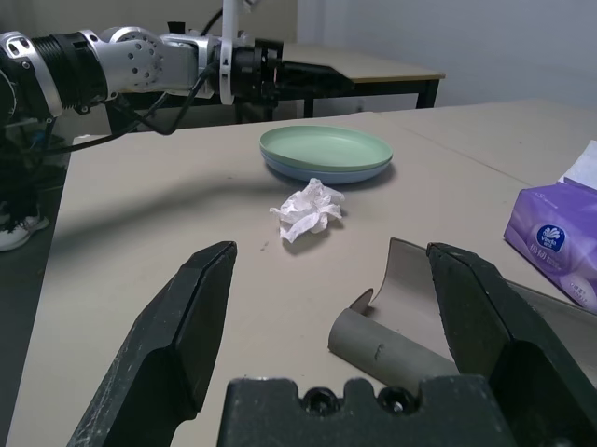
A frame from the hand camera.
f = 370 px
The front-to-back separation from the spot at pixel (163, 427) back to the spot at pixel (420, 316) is 19.7 cm.
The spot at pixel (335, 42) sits 240.3 cm from the camera.
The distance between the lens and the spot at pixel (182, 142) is 58.8 cm.
